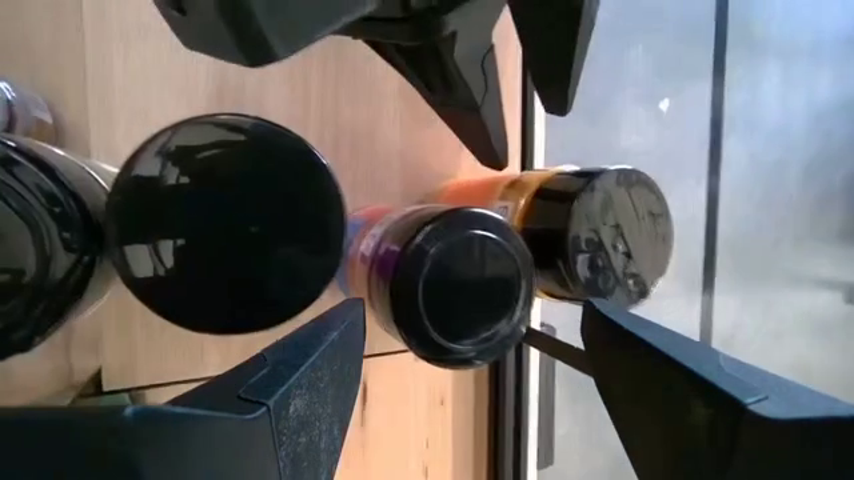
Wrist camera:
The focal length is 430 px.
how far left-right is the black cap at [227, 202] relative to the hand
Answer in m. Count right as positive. -0.051
